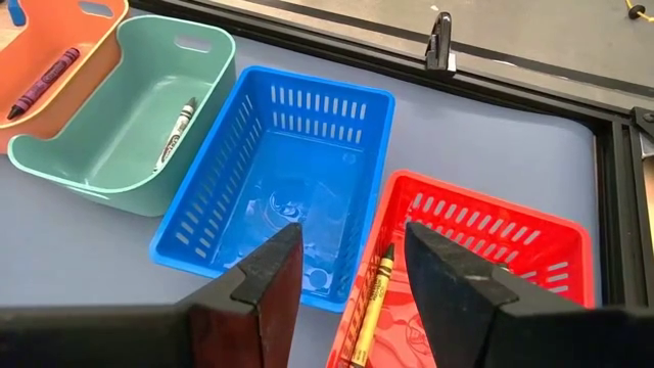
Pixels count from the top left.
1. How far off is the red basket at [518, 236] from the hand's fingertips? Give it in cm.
14.2
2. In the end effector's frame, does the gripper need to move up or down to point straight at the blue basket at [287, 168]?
down
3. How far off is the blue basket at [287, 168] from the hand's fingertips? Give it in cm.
16.5
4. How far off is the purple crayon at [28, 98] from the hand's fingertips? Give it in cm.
33.0
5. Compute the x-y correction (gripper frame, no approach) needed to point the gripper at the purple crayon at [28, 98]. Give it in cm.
left by 26.6, then up by 2.4
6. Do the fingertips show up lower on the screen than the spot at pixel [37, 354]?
no
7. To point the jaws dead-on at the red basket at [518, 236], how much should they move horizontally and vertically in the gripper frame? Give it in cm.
right by 10.7, then down by 4.6
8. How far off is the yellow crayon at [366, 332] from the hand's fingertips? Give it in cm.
11.6
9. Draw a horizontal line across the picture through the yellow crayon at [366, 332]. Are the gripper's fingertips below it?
no
